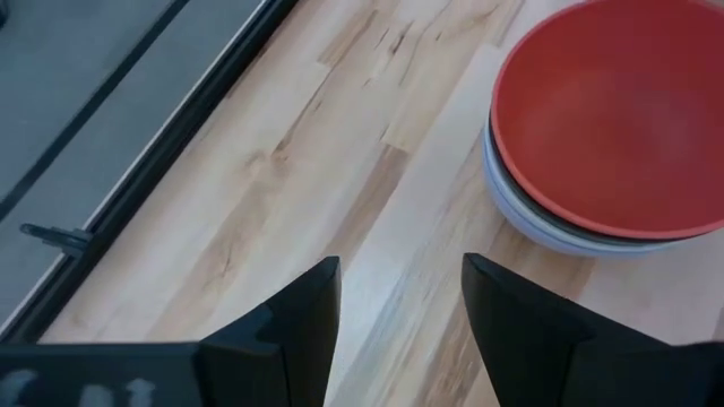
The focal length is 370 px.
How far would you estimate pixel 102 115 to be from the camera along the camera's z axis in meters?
1.591

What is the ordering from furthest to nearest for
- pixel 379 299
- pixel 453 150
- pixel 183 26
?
pixel 183 26 > pixel 453 150 > pixel 379 299

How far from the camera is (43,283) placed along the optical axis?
13.61 inches

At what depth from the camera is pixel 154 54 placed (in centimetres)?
167.5

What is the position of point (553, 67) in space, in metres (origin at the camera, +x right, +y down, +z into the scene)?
(0.130, -0.097, 0.252)

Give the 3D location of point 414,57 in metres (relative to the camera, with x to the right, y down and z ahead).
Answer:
(0.052, -0.160, 0.389)

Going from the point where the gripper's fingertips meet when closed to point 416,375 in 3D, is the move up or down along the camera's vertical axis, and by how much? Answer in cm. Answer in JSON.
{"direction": "down", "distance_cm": 11.3}

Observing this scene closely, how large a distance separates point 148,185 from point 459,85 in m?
0.335

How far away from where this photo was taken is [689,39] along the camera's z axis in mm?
224

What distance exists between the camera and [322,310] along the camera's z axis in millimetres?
80

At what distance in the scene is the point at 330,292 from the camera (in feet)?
0.285

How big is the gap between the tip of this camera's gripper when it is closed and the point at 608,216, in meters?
0.200

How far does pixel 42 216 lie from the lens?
1.446 meters

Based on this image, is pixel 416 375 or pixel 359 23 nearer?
pixel 416 375

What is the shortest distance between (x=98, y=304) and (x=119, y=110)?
1.574 metres

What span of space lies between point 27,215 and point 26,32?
3.552 ft

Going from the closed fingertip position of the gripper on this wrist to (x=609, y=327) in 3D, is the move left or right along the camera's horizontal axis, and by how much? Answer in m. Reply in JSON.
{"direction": "right", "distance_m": 0.032}

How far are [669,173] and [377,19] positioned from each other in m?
0.320

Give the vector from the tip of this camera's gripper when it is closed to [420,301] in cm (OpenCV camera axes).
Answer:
(3.5, 5.9, 19.4)

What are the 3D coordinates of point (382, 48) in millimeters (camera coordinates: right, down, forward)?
(19, -174, 399)

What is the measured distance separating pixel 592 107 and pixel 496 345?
9.77 inches

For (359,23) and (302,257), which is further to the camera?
(359,23)

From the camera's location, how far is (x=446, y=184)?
33.4cm

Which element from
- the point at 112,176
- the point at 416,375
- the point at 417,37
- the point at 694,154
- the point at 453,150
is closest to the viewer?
the point at 694,154

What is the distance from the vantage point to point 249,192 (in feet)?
1.190

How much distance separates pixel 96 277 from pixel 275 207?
0.190 m

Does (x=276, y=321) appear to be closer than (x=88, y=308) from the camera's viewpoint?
Yes
